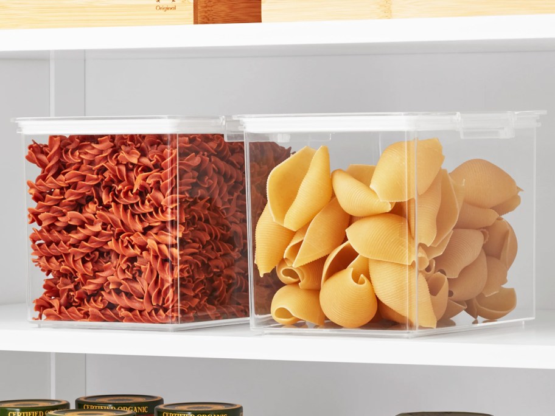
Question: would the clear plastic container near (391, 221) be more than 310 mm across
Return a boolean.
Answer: false

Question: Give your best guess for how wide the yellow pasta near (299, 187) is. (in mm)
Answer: 44 mm

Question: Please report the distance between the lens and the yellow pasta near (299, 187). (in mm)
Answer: 879 mm

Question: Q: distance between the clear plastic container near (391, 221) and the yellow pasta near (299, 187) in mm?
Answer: 72 mm

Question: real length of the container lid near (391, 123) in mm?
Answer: 216 mm

